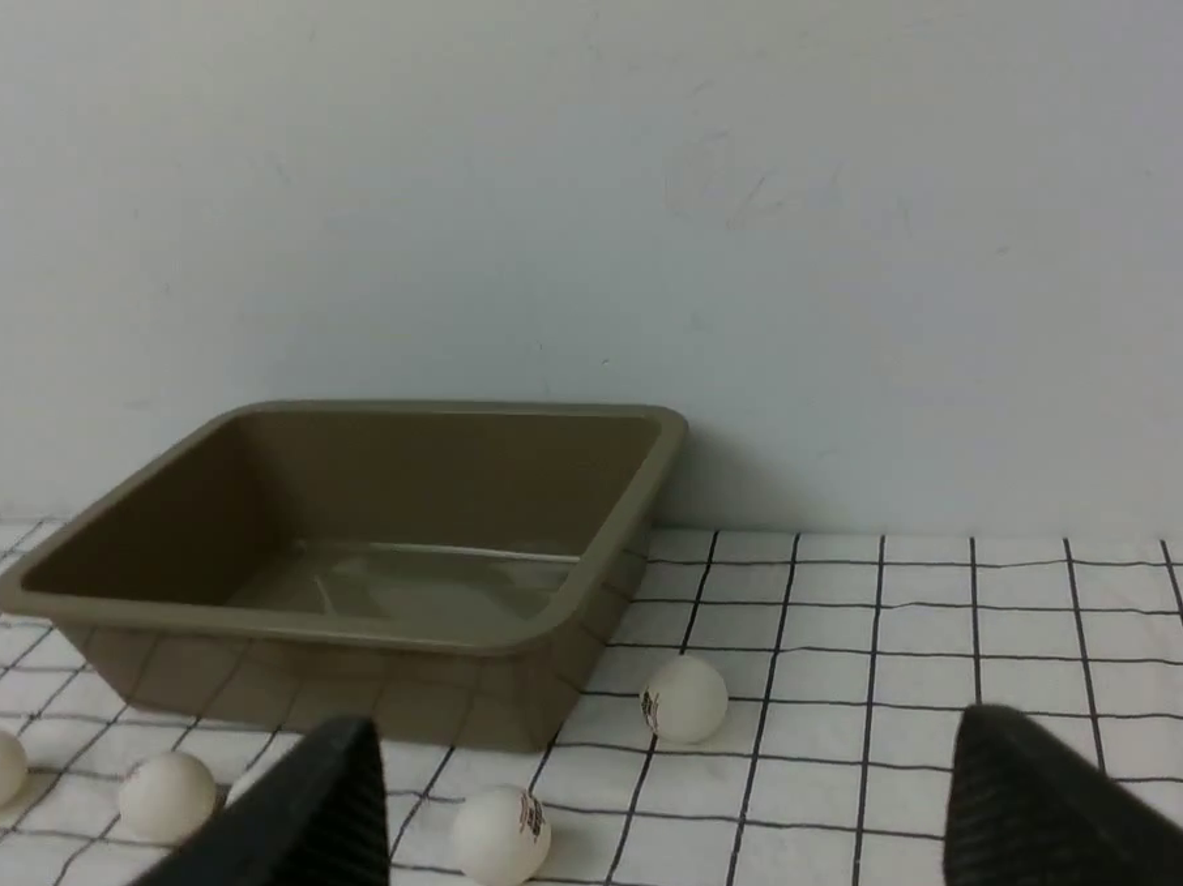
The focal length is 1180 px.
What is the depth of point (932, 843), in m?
0.47
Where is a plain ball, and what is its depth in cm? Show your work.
Pixel: (503, 833)
Edge pixels: (453, 850), (549, 824)
Size in pixels = sqrt((549 - 453)^2 + (850 - 824)^2) = 99 px
Actual size: about 3.9 cm
Depth = focal length * actual size / size in pixels = 1180 * 3.9 / 99 = 46.5 cm
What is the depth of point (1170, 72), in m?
0.52
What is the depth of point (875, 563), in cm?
64.7
